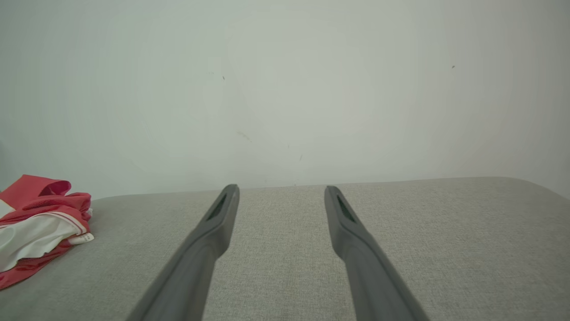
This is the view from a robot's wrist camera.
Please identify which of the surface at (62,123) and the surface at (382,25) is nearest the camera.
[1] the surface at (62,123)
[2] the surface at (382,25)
2
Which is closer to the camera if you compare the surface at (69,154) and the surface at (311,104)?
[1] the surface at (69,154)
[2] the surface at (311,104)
2
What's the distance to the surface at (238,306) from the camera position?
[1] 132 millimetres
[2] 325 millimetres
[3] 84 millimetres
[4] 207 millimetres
4
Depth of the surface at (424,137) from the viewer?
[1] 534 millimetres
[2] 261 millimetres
1
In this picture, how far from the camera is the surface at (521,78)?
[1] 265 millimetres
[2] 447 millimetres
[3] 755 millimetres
2
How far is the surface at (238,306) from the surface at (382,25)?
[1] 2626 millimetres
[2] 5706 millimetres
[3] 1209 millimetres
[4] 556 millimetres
4
